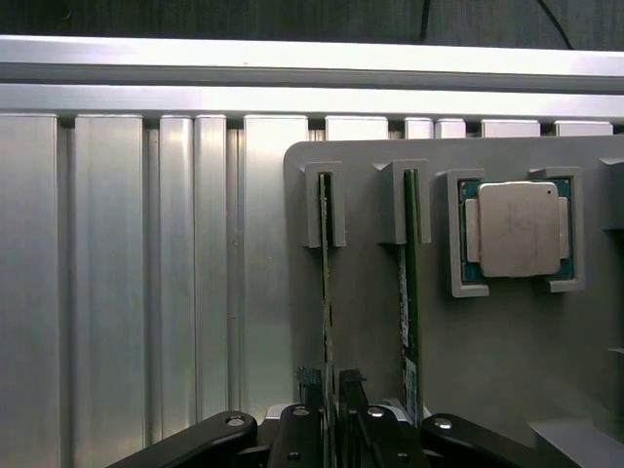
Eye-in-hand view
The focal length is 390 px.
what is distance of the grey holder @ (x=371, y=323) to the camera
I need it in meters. 0.181
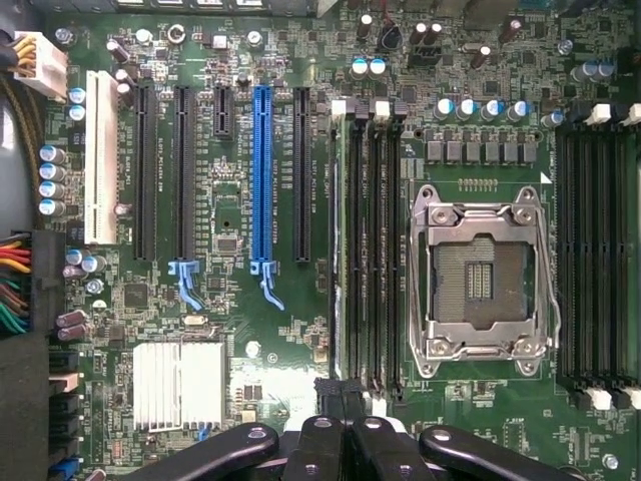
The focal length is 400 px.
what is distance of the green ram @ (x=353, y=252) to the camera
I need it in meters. 0.210
